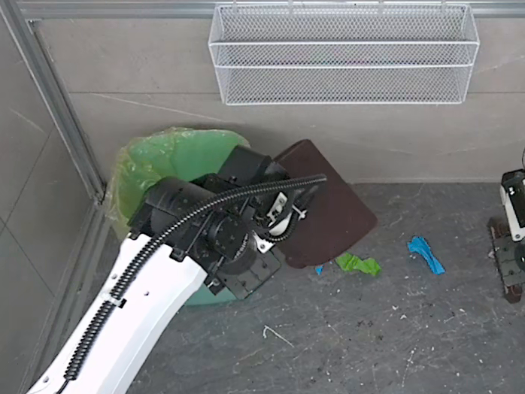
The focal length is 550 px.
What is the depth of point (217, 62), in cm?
89.8
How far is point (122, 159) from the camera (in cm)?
91.1
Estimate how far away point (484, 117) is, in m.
1.143
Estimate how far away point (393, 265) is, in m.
1.098
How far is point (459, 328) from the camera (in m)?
1.006
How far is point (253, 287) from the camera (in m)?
0.646
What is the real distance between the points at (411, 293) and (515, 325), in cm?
19.9
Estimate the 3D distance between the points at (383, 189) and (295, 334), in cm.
41.0
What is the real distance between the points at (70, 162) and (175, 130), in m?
0.361
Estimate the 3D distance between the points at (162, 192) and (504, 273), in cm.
46.0
